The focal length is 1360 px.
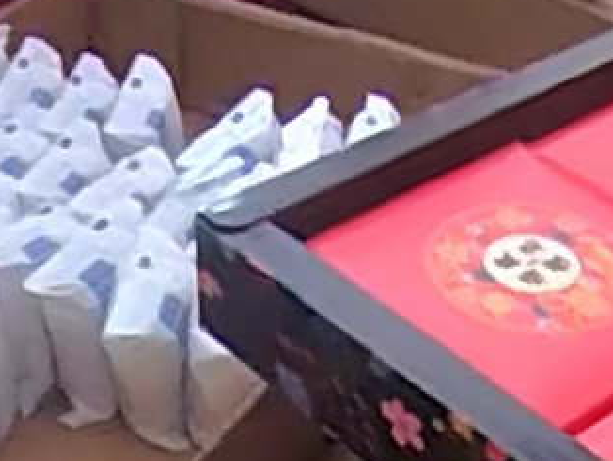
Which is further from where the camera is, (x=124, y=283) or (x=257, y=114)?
(x=257, y=114)

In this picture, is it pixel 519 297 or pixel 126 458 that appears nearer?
pixel 519 297

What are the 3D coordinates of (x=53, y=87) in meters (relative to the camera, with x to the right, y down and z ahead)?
(-0.150, -0.085, 0.823)

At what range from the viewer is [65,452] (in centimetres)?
64.8

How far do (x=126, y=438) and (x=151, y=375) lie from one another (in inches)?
1.68

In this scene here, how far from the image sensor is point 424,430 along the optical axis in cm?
44.8

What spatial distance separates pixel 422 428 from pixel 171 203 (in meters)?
0.305

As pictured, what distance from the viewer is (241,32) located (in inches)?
36.60

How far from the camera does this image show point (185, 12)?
0.954 meters

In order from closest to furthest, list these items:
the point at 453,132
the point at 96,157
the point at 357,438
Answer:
the point at 357,438 < the point at 453,132 < the point at 96,157

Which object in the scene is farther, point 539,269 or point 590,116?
point 590,116

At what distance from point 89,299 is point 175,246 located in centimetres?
5.7

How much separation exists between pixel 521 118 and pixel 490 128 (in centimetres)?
2.6

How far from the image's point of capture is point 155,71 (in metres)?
0.829

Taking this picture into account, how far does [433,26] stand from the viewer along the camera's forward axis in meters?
1.147

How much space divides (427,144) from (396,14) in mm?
558

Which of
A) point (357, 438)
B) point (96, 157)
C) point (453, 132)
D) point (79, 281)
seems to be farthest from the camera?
point (96, 157)

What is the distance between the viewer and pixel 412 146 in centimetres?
57.7

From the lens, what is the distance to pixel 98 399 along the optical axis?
0.674 meters

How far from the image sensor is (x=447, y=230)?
1.715 ft

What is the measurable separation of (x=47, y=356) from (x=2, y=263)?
5.1cm

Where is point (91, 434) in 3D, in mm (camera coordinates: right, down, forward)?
(-105, 99, 662)

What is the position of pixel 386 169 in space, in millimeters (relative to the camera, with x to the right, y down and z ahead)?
(33, -25, 558)
